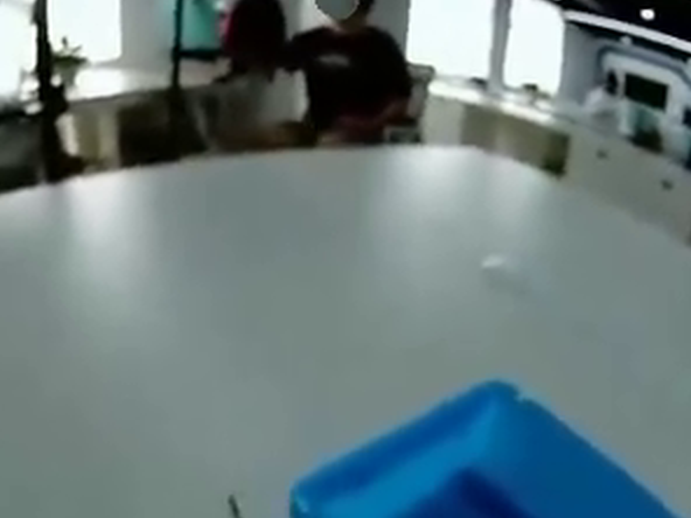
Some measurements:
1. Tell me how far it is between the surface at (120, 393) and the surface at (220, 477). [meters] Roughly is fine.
0.08 m.
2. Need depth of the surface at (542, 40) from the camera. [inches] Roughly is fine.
195 in.
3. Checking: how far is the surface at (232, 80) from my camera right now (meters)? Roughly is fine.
2.13 m.
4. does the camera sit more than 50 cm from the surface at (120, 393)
No.
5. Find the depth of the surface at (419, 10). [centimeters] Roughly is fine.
426 cm.
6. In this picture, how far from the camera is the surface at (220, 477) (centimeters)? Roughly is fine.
20 cm.
